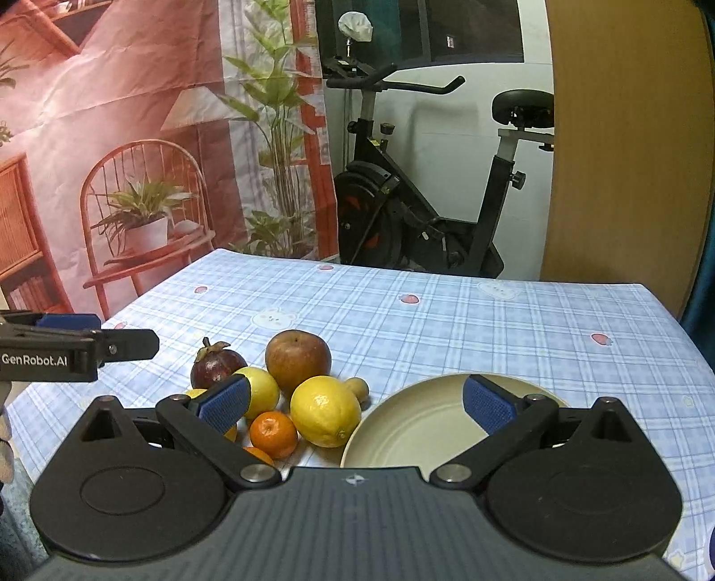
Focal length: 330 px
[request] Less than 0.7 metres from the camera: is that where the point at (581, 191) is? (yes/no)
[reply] Yes.
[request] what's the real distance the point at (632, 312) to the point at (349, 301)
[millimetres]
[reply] 434
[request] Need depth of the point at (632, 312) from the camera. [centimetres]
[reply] 36.5
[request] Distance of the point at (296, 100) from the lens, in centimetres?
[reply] 102.4
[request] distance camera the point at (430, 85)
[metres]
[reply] 1.163
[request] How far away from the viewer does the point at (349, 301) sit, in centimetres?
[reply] 46.4
